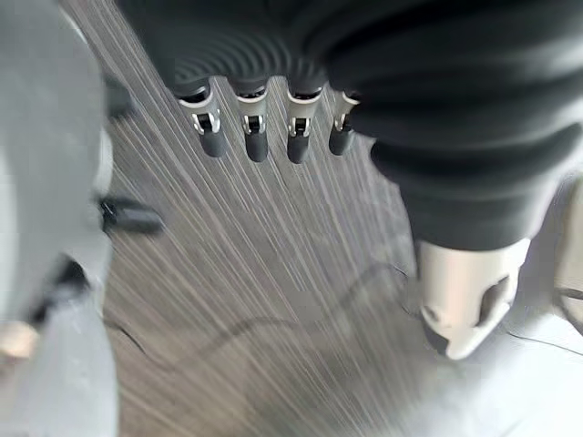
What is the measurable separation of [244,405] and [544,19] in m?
1.206

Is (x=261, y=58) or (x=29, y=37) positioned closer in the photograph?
(x=261, y=58)

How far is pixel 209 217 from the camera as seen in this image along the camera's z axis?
0.699 m

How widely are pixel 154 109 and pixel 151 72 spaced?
0.065 metres

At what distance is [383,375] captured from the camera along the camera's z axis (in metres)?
1.409

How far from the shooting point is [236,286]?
81.4cm

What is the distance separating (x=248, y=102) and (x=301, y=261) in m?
0.761

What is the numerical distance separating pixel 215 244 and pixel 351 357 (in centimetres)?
83.1

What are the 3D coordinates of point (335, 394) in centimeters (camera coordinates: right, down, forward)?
(17.0, 72.0, 127.5)

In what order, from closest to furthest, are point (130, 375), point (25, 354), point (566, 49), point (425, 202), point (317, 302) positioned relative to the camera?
1. point (566, 49)
2. point (425, 202)
3. point (25, 354)
4. point (130, 375)
5. point (317, 302)

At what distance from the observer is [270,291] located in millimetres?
879

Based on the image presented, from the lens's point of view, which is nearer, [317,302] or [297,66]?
[297,66]

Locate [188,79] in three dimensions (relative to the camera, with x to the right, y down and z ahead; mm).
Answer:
(-36, -51, 94)

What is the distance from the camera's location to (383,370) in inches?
54.71

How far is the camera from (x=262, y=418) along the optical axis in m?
1.103

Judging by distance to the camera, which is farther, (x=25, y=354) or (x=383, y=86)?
(x=25, y=354)

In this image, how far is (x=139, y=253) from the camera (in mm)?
660

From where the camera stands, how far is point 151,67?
0.532 meters

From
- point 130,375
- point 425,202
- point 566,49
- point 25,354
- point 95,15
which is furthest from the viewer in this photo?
point 130,375

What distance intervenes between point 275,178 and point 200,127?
0.591 meters

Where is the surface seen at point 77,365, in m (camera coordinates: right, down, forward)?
(-0.148, 0.088, 0.190)

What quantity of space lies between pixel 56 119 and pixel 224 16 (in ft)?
0.653

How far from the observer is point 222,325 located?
84.9 centimetres
